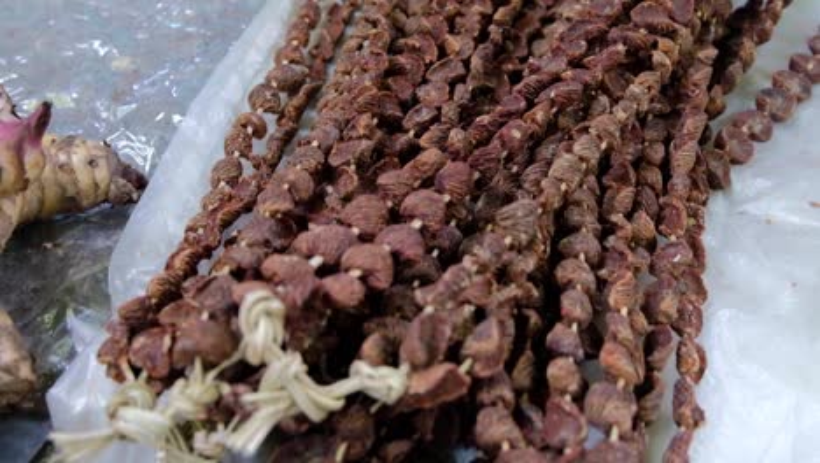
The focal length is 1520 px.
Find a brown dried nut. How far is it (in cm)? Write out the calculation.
Position in the image: (435, 386)
Opposite edges: (398, 406), (466, 376)
Size in the image = sqrt((466 - 398)^2 + (406 - 376)^2) = 74 px
Real size ≈ 2.3 cm
Distance from the camera = focal length * real size / size in the image = 1520 * 2.3 / 74 = 47.2 cm
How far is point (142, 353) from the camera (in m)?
0.497
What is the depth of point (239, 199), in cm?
59.1
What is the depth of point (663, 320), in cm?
56.7
